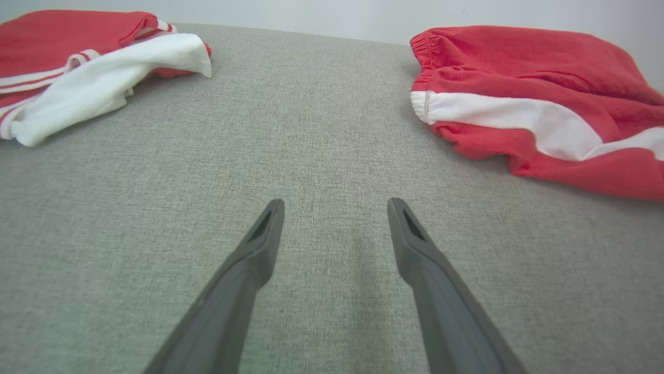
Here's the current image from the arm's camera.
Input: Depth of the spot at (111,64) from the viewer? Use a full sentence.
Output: In camera coordinates, the spot at (111,64) has a depth of 16.2 cm.
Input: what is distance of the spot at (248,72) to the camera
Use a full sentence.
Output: The estimated depth of the spot at (248,72) from the camera is 22.3 cm.
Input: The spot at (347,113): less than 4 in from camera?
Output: no
